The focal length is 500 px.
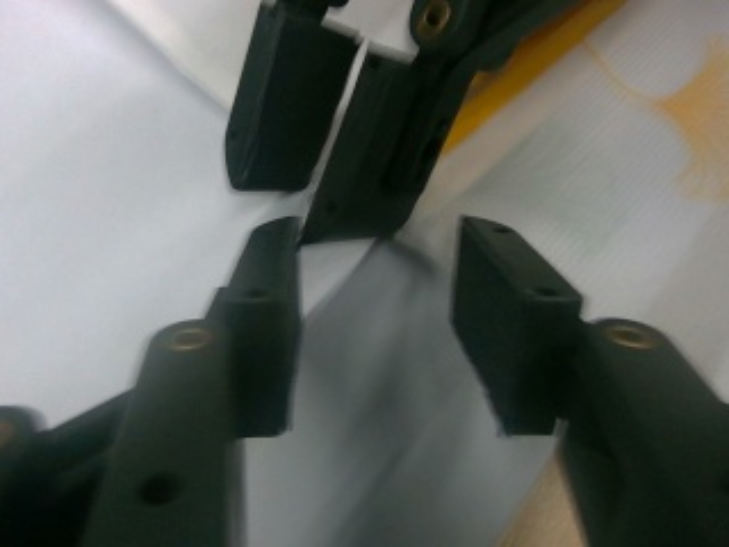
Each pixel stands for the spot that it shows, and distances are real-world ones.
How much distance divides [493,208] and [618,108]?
0.05 metres

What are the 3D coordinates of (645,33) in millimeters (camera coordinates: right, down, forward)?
(86, -74, 153)

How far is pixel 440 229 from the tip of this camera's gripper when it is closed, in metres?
0.02

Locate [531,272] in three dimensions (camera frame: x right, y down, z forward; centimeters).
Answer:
(2.5, 0.0, 7.6)

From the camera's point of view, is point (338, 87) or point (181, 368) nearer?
point (181, 368)

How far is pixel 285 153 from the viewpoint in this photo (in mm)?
118

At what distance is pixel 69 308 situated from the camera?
0.11 metres

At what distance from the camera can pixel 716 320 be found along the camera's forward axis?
0.11 metres

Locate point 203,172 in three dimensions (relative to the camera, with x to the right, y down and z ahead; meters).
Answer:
(-0.044, -0.028, 0.133)

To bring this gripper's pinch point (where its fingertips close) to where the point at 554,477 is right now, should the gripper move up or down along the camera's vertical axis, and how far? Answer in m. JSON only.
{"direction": "down", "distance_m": 0.037}

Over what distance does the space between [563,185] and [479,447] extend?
0.07m

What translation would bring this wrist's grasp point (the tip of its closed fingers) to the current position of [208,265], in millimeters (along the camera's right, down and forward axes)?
(-44, -4, 7)

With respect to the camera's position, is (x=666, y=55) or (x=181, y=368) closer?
(x=181, y=368)

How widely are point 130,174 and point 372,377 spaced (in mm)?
87

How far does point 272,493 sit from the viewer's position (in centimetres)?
9.5

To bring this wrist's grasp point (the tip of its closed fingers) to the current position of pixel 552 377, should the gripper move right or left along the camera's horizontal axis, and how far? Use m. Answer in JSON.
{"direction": "right", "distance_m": 0.021}

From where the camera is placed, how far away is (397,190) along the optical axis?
0.11 metres

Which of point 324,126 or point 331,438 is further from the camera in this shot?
point 324,126

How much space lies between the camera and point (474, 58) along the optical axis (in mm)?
93

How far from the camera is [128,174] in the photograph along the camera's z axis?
0.438 feet

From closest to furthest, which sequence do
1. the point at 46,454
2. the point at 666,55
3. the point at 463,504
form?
the point at 46,454 → the point at 463,504 → the point at 666,55

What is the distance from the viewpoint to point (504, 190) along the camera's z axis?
0.13 meters

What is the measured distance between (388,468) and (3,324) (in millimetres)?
95

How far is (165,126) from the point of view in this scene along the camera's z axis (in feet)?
0.47

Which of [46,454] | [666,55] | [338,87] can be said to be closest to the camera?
[46,454]

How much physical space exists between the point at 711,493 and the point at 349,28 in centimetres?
15.3

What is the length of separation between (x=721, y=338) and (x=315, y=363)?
3.43 inches
